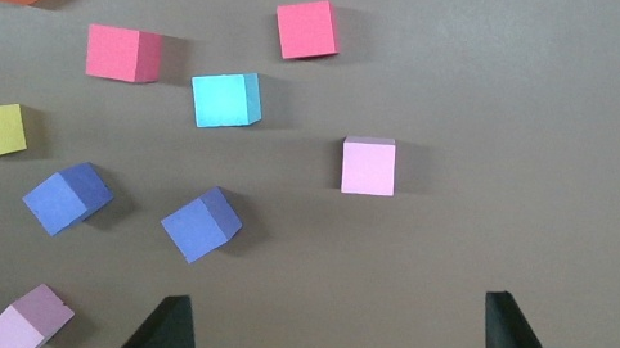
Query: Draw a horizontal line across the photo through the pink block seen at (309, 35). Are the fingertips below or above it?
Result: In the photo, the fingertips are below the pink block seen at (309, 35).
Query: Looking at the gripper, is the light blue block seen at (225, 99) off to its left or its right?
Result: Hmm, left.
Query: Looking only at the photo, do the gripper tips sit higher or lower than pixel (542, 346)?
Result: The gripper tips are higher in the photo.
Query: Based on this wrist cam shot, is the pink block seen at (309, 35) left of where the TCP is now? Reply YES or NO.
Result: YES.
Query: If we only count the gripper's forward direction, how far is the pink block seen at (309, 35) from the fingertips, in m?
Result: 0.415 m forward.
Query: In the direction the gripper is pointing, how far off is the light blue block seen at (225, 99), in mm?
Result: 418 mm.
